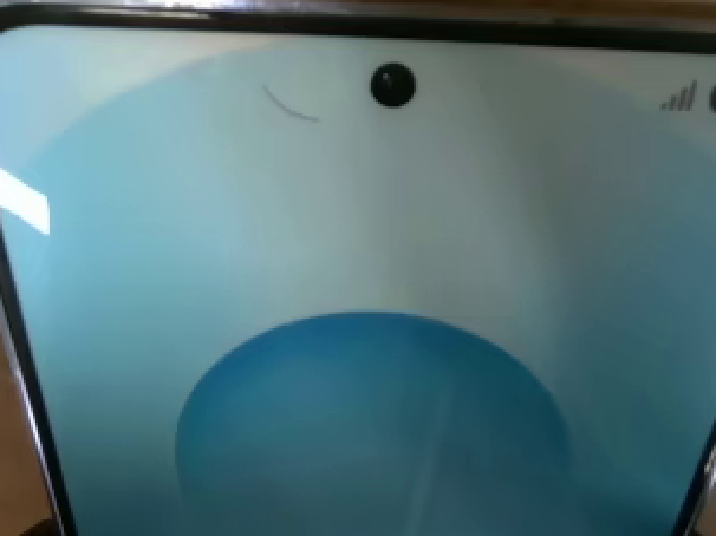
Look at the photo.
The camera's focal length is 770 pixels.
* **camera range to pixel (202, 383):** 72 mm.
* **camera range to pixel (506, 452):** 75 mm.
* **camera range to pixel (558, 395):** 72 mm.
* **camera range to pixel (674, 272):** 66 mm.
